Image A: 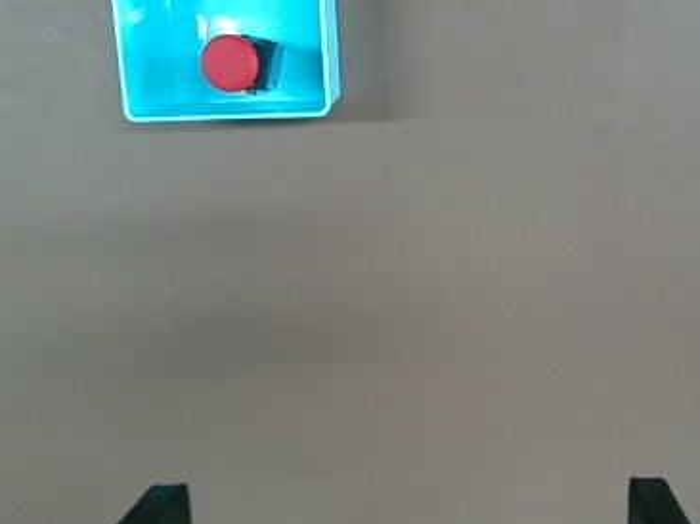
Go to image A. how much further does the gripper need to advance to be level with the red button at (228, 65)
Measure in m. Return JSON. {"value_m": 0.341}
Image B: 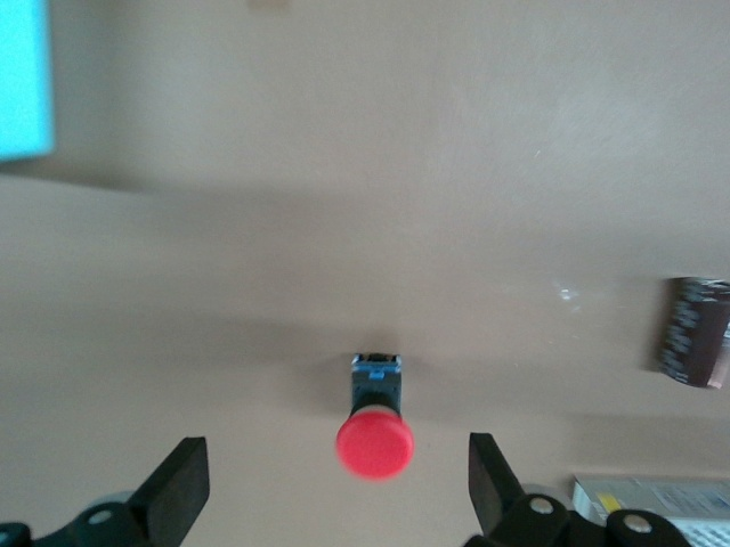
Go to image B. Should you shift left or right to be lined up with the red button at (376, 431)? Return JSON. {"value": "right"}
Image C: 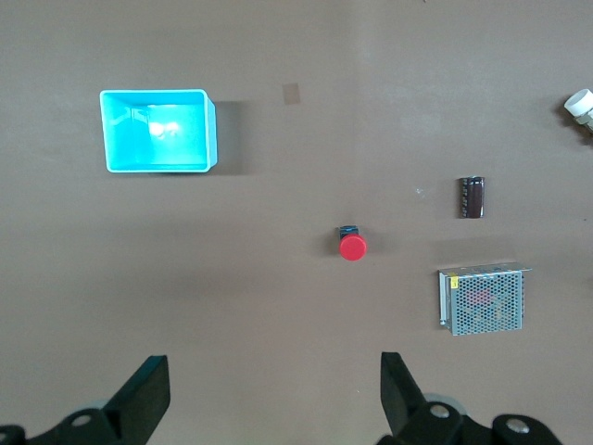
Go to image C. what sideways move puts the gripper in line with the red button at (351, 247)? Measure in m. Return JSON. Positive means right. {"right_m": 0.083}
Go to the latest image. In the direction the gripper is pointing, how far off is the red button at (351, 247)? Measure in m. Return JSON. {"value_m": 0.343}
